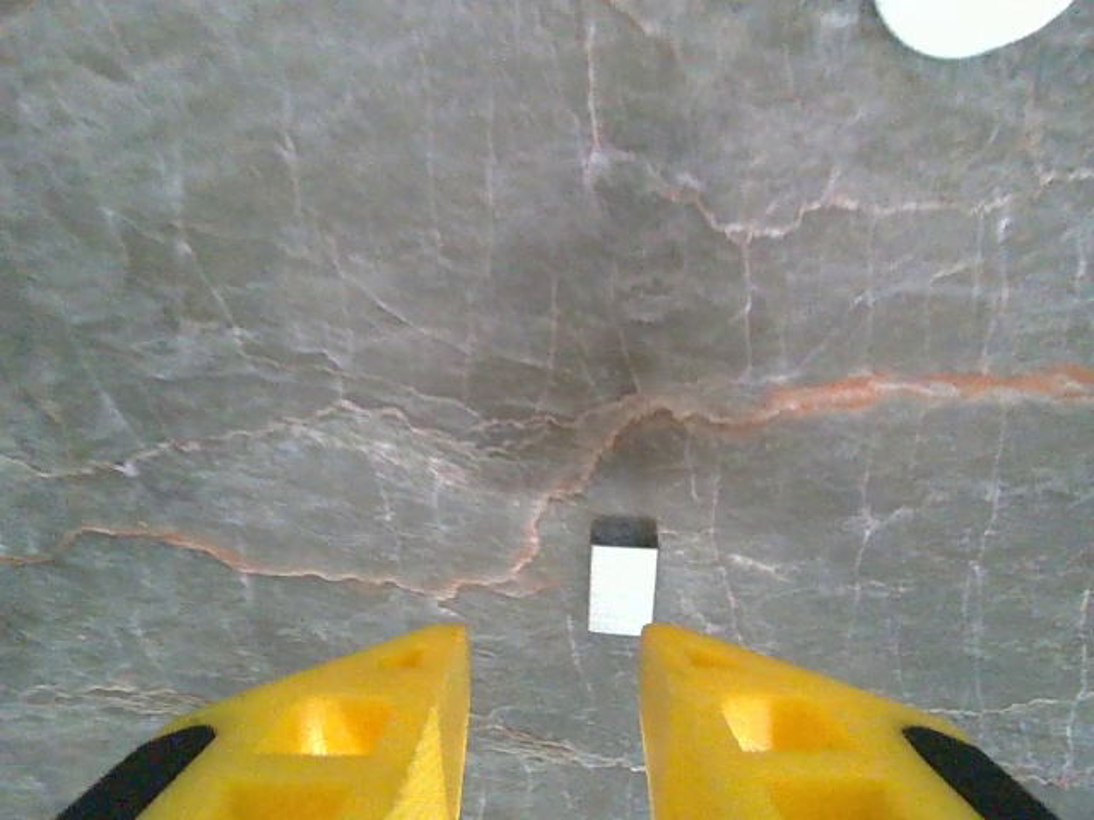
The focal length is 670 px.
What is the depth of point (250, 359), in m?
0.122
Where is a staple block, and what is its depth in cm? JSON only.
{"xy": [623, 581], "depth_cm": 12.1}
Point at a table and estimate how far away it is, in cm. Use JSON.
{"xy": [342, 258], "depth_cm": 11.5}
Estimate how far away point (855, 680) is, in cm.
12.9
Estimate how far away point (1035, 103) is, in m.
0.097
